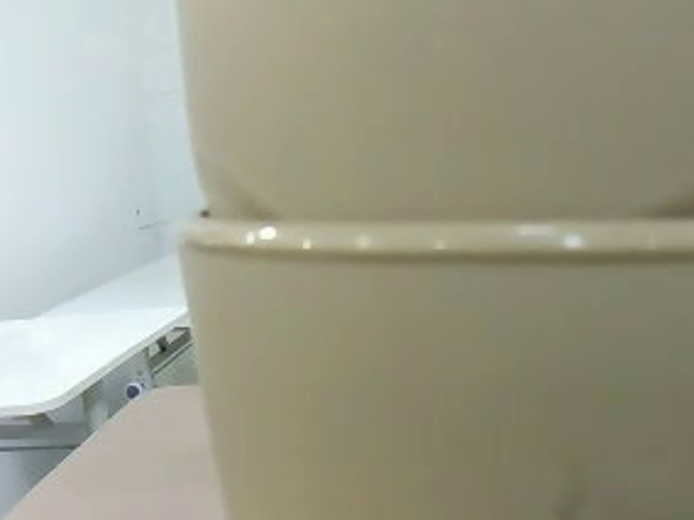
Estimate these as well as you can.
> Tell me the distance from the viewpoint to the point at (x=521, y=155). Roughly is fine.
Its depth is about 6 centimetres.
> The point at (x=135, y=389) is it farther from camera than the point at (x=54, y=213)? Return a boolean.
False
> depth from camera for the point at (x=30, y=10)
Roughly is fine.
I'd say 259 centimetres.
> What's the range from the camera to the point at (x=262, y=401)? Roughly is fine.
Estimated at 7 centimetres.
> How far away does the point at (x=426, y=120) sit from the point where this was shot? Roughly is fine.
6 centimetres from the camera.
